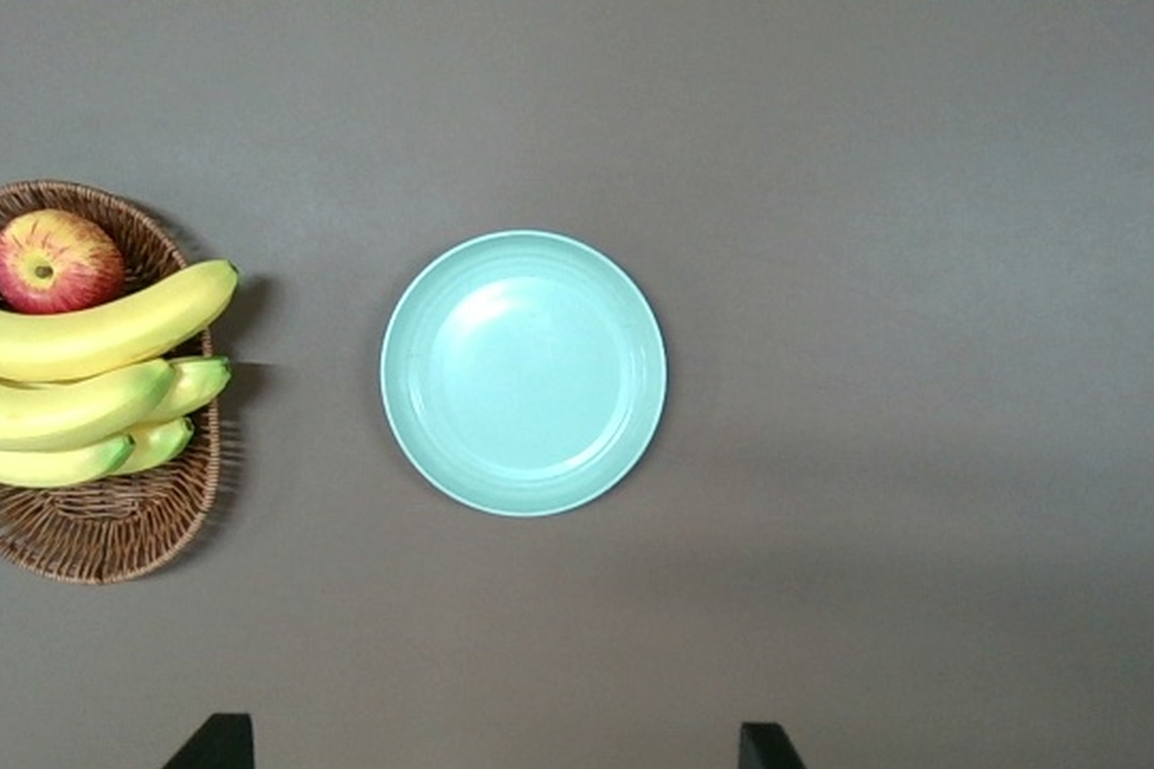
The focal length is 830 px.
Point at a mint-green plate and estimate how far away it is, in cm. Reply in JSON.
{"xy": [524, 375], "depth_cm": 59.6}
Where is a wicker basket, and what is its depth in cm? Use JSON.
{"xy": [96, 544], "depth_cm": 60.5}
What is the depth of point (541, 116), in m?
0.569
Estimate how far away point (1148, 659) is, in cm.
63.3
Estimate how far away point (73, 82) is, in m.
0.565
